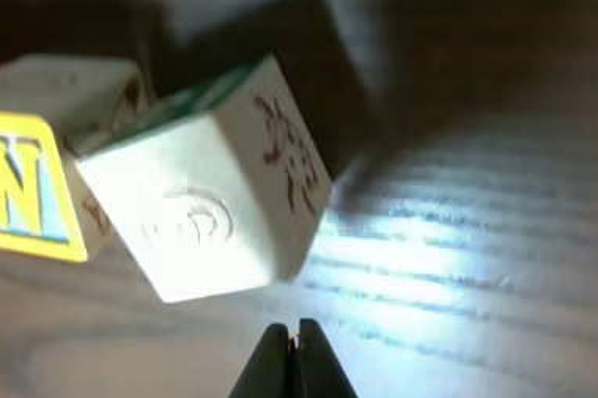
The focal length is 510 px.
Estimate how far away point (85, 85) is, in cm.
9.5
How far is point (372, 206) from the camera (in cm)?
10.6
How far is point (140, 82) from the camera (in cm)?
10.5
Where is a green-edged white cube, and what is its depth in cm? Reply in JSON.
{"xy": [210, 203], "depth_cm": 8.0}
